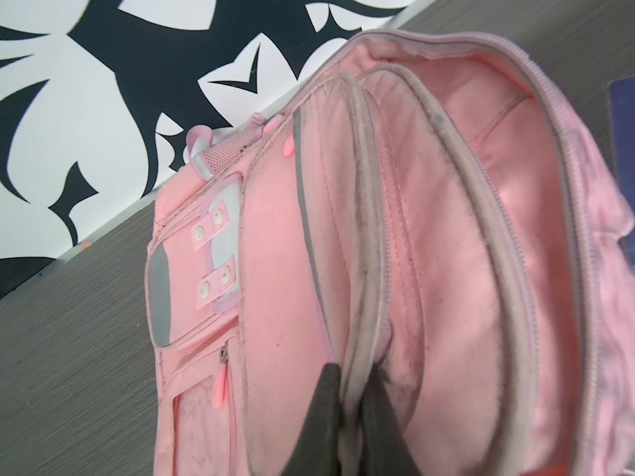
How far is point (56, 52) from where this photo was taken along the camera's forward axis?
1.028ft

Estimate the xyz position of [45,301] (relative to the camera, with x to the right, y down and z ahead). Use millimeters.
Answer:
(-421, 91, 486)

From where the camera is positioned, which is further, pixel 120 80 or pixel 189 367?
pixel 120 80

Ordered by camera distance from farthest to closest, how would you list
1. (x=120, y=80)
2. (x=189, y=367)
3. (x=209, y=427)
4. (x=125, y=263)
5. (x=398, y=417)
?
1. (x=125, y=263)
2. (x=120, y=80)
3. (x=189, y=367)
4. (x=209, y=427)
5. (x=398, y=417)

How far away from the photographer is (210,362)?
0.818ft

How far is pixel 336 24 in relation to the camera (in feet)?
1.250

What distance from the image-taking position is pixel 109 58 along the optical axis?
331mm

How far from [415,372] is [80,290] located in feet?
1.734

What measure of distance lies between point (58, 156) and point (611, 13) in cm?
69.7

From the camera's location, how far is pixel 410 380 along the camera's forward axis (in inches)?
4.36

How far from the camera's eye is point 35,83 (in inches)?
12.94

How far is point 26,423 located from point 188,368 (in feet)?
1.130

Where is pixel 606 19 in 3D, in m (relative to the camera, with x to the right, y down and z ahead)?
(0.326, -0.231, 0.267)

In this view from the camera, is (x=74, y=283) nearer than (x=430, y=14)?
No

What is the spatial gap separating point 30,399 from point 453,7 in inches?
30.34

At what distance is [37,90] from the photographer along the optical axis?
0.334 metres

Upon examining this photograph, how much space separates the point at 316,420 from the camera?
0.071 metres

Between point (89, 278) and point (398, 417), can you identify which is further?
point (89, 278)

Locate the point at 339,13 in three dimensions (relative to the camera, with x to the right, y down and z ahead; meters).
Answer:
(0.031, -0.293, 0.371)

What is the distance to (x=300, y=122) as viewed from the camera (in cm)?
19.0

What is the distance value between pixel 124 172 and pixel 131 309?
191 mm

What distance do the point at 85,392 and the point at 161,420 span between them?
0.210 meters

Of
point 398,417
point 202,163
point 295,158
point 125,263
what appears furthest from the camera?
point 125,263
